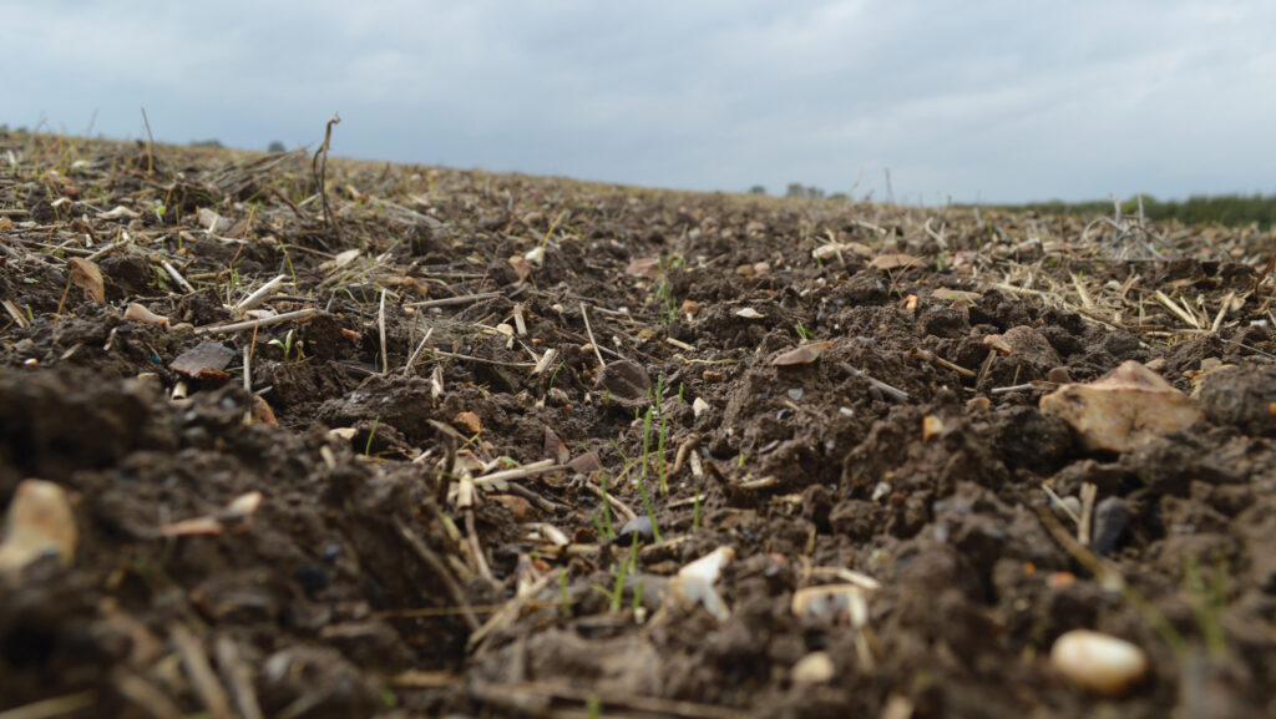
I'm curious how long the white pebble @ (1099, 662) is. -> 0.026 m
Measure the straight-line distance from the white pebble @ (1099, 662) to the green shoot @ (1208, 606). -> 0.048 m
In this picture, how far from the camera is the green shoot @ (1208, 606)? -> 0.238 m
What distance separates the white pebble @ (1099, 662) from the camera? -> 0.217 m
